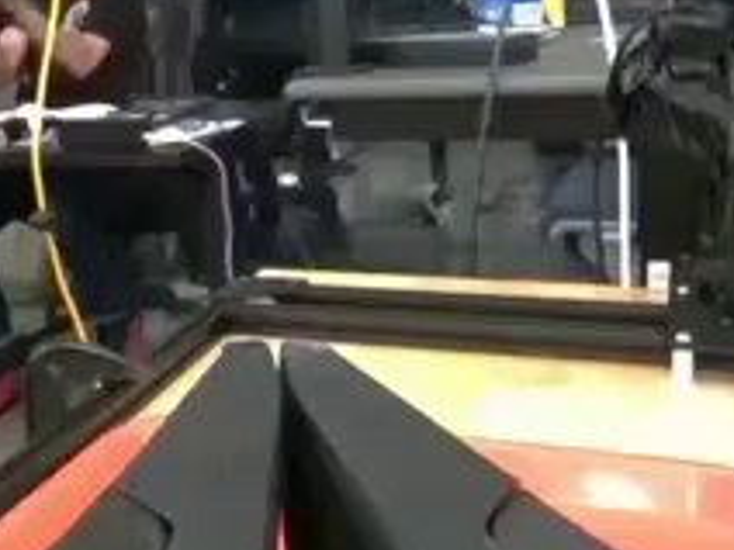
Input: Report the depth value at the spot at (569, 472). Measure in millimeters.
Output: 584 mm
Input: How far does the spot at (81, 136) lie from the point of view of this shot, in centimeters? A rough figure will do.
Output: 209 cm
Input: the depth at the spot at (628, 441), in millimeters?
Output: 662 mm
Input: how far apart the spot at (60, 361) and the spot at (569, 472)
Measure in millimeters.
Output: 312 mm
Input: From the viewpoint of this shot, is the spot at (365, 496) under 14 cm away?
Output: yes
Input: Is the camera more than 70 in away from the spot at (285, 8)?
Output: yes
